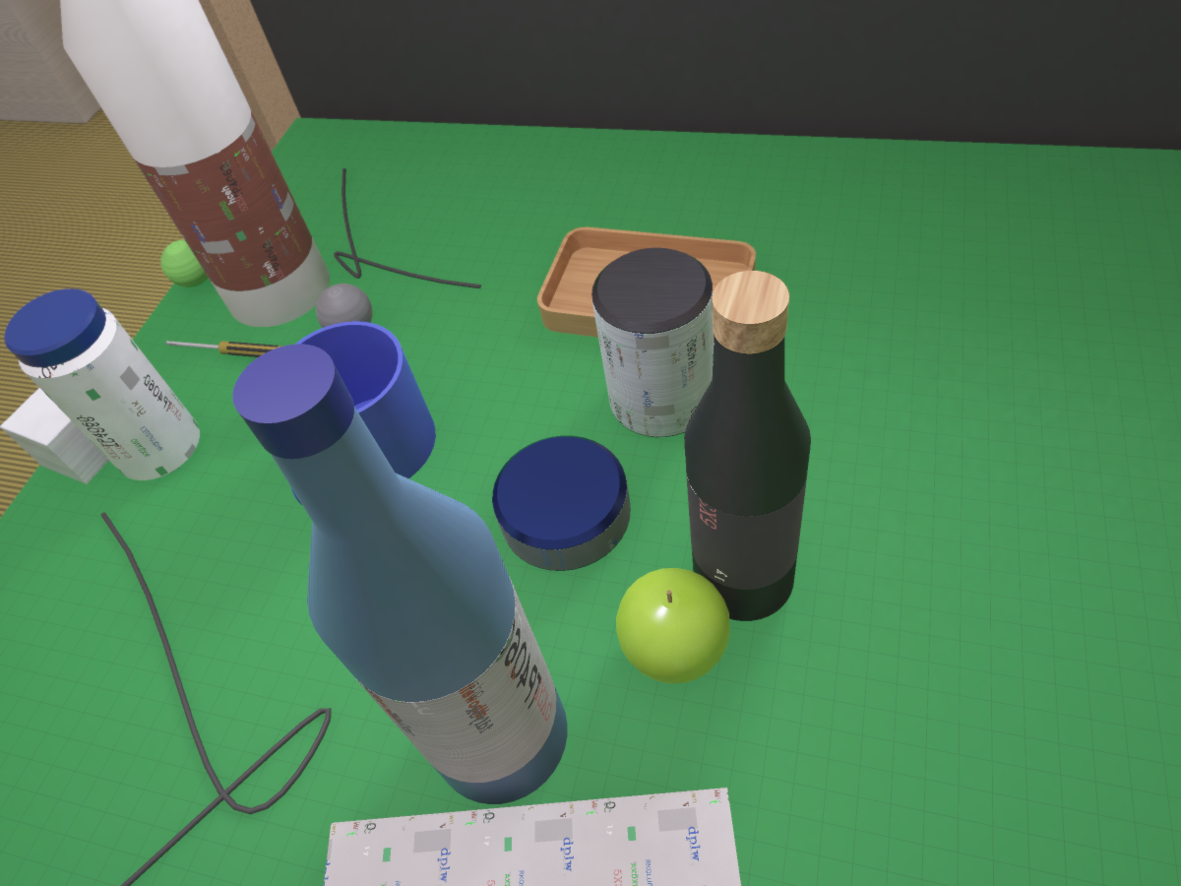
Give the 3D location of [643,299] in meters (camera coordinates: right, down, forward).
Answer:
(0.032, -0.086, 0.526)

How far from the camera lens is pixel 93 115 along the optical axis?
218.6 cm

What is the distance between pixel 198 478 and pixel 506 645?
37.1 centimetres

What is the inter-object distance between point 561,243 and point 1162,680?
51.6 centimetres

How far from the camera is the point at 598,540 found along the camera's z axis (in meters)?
0.53

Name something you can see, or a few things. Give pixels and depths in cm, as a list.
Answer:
- jar (102, 383): 55.7 cm
- ball (182, 265): 73.3 cm

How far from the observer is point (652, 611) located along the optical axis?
462mm

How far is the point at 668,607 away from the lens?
18.13 inches

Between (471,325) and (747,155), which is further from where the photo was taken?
(747,155)

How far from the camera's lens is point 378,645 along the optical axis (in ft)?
1.04

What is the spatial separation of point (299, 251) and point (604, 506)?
0.35 metres

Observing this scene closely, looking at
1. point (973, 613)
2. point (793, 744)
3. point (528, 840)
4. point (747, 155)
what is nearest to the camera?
point (528, 840)

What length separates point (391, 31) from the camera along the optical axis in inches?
32.47

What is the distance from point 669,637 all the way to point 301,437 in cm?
26.1

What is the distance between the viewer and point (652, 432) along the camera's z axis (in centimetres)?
59.3

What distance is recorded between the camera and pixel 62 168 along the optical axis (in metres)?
2.06

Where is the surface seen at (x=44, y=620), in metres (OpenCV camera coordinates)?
(-0.358, 0.116, 0.575)

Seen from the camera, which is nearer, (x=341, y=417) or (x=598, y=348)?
(x=341, y=417)
